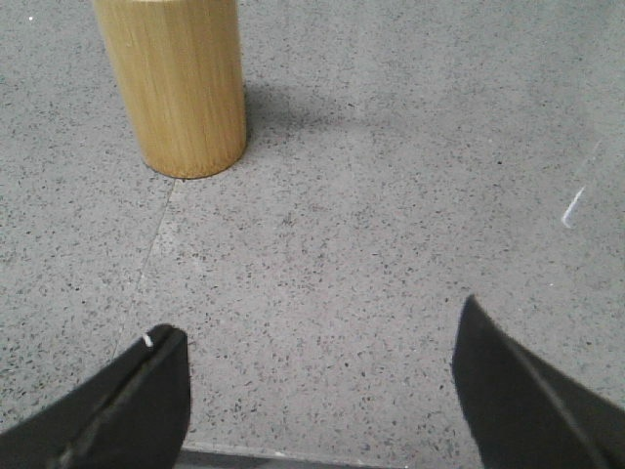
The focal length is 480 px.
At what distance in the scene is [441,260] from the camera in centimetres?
30.7

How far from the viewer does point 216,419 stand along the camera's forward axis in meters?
0.245

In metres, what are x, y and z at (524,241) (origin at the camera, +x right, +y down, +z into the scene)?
(0.142, 0.012, 0.318)

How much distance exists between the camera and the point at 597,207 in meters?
0.338

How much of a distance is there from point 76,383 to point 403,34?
40.6cm

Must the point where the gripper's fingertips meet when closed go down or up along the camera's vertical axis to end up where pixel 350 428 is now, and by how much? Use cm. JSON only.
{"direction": "down", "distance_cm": 7.1}

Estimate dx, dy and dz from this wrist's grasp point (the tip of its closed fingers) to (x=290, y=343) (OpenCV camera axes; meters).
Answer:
(-0.014, 0.036, 0.154)

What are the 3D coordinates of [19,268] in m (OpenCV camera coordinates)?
(-0.178, 0.028, 0.297)

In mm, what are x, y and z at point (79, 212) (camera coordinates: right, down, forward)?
(-154, -7, 325)

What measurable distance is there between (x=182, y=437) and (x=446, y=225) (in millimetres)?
252

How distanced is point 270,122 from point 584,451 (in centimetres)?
34.9

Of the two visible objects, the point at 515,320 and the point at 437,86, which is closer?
the point at 515,320

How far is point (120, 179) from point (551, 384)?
0.321m

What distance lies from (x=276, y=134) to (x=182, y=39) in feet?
0.415

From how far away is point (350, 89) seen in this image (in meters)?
0.416

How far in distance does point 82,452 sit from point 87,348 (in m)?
0.221

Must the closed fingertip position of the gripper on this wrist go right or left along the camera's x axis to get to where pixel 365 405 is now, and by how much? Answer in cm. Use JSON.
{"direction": "right", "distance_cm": 2.6}

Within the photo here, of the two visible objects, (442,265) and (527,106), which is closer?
(442,265)

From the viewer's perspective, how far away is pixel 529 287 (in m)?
0.296

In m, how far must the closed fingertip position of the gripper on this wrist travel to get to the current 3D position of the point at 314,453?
0.143

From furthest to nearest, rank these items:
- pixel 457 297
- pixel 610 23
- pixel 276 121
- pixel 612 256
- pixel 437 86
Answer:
pixel 610 23 > pixel 437 86 > pixel 276 121 > pixel 612 256 > pixel 457 297

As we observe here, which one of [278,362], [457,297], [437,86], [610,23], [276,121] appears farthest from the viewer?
[610,23]

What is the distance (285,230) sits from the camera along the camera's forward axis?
32.0 centimetres

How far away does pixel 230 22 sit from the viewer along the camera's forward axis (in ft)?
0.929

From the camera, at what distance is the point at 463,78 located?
0.429 m

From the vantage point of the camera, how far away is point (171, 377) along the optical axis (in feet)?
0.340

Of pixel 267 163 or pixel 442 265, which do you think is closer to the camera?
pixel 442 265
